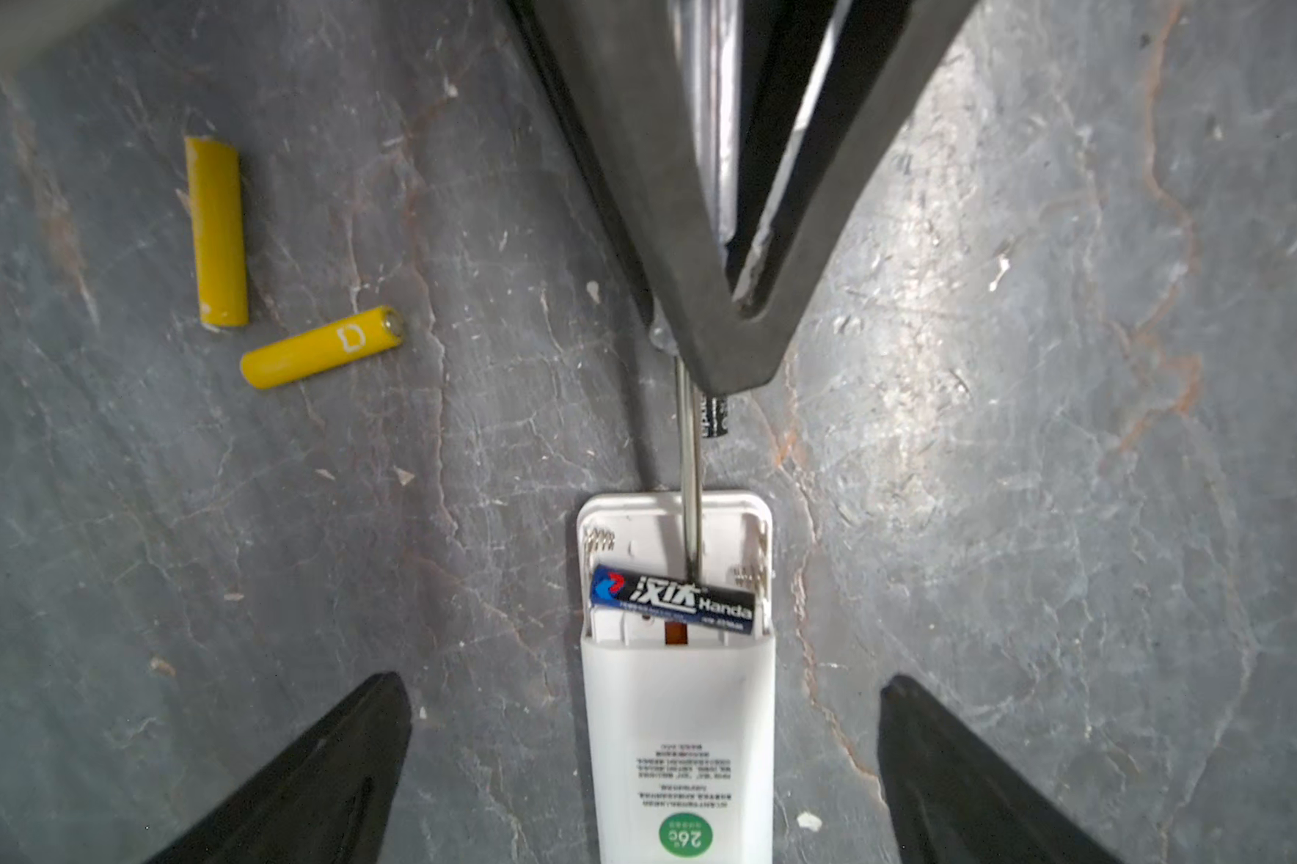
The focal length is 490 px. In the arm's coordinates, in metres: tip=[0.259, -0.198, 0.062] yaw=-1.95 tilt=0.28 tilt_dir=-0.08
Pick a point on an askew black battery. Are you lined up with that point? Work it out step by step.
Askew black battery: pixel (671, 601)
Spot straight below the gripper: (644, 605)
Error right in the image ≈ 0.006 m
Error up in the image ≈ 0.000 m
Image right, in the arm's axes = (cos(yaw), sin(yaw)) = (cos(-1.95), sin(-1.95)) = (-0.370, -0.929)
Image up, in the arm's axes = (-sin(yaw), cos(yaw)) = (0.929, -0.370)
Move = error right · image right + error up · image up = 0.006 · (-0.370, -0.929) + 0.000 · (0.929, -0.370) = (-0.002, -0.006) m
New position = tip + move = (0.259, -0.198) + (-0.002, -0.006) = (0.257, -0.204) m
Length of the move = √((-0.002)² + (-0.006)²) = 0.006 m
Lined up (within 0.02 m)? 0.006 < 0.02, so yes
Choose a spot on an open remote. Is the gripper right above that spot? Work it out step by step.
Open remote: pixel (678, 732)
Spot straight below the gripper: (644, 605)
Error right in the image ≈ 0.009 m
Error up in the image ≈ -0.037 m
Image right, in the arm's axes = (cos(yaw), sin(yaw)) = (cos(-1.95), sin(-1.95)) = (-0.370, -0.929)
Image up, in the arm's axes = (-sin(yaw), cos(yaw)) = (0.929, -0.370)
Move = error right · image right + error up · image up = 0.009 · (-0.370, -0.929) + (-0.037) · (0.929, -0.370) = (-0.038, 0.005) m
New position = tip + move = (0.259, -0.198) + (-0.038, 0.005) = (0.221, -0.193) m
Length of the move = √((-0.038)² + 0.005²) = 0.038 m
Lined up (within 0.02 m)? 0.038 ≥ 0.02, so no
